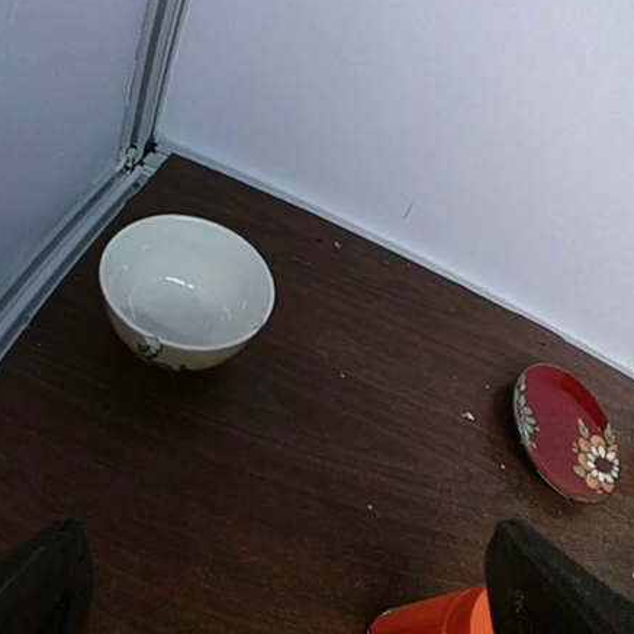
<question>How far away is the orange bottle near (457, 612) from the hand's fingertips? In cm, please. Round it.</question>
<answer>16 centimeters</answer>
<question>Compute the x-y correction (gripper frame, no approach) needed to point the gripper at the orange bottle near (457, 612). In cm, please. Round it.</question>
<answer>right by 8 centimeters, then down by 13 centimeters</answer>
